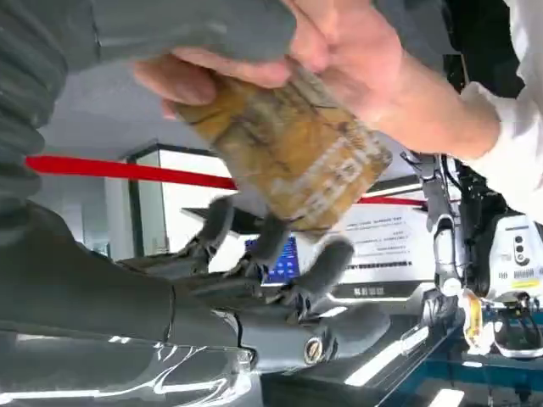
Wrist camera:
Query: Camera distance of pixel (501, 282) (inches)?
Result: 61.5 inches.
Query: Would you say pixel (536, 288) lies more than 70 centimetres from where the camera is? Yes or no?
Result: Yes.
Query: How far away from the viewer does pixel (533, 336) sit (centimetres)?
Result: 158.8 centimetres.
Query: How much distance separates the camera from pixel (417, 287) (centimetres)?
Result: 669.0 centimetres.
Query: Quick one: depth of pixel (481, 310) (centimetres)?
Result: 166.5 centimetres.
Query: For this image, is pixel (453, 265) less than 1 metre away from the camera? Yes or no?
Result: No.
